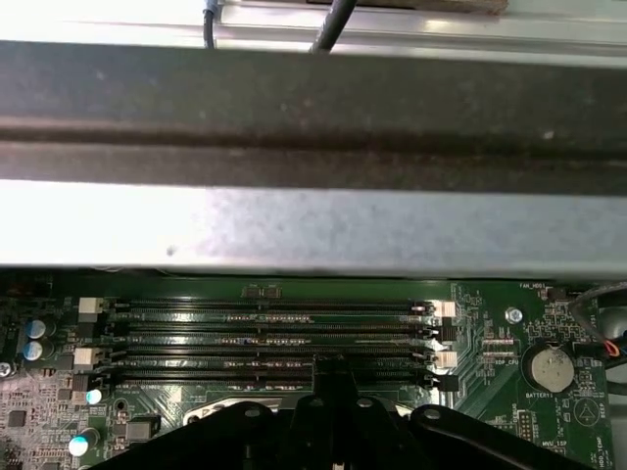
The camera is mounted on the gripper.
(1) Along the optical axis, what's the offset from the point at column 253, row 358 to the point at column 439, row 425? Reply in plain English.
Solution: Depth difference is -76 mm.
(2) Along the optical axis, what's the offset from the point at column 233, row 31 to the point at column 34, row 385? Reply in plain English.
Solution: Depth difference is -60 mm.
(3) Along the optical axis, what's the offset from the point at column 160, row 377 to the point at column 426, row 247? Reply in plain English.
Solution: Depth difference is -140 mm.
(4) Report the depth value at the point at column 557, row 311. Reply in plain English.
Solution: That's 187 mm.
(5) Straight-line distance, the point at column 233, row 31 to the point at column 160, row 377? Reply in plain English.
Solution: About 195 mm, straight-line.
